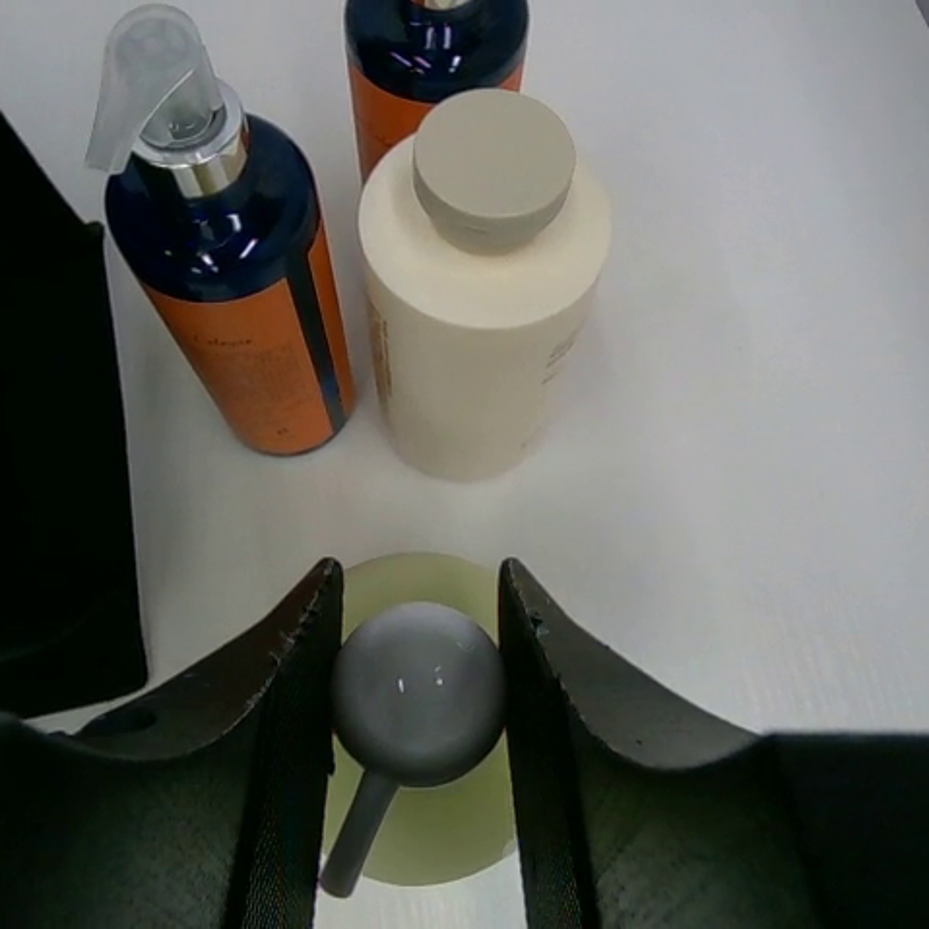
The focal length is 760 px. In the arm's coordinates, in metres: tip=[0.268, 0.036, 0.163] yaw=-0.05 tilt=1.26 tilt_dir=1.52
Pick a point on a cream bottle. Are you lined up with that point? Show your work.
Cream bottle: pixel (480, 328)
Going straight down, the gripper lands at: (428, 673)
Offset right in the picture ≈ 0.014 m
Offset up in the picture ≈ 0.071 m
Picture right, in the arm's axes = (cos(yaw), sin(yaw)) = (cos(-0.05), sin(-0.05)) = (0.999, -0.050)
Picture up, in the arm's axes = (-sin(yaw), cos(yaw)) = (0.050, 0.999)
Move = offset right · picture right + offset up · picture up = 0.014 · (0.999, -0.050) + 0.071 · (0.050, 0.999) = (0.018, 0.070) m
Goal = tip + move = (0.268, 0.036) + (0.018, 0.070) = (0.286, 0.106) m
Distance to move = √(0.018² + 0.070²) = 0.072 m
Lined up (within 0.02 m)? 0.072 ≥ 0.02, so no
